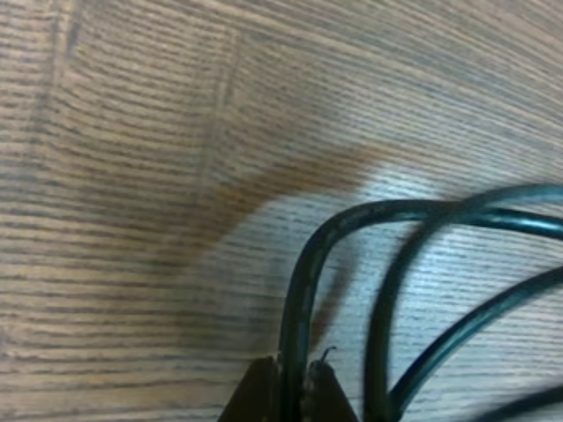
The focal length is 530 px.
the spot at pixel (166, 330) vs the spot at pixel (523, 151) closest: The spot at pixel (166, 330)
depth to the spot at pixel (453, 122): 165 mm
distance the spot at pixel (310, 203) to the spot at pixel (203, 184): 31 mm
sensor-to-spot at pixel (120, 387) distance: 121 mm
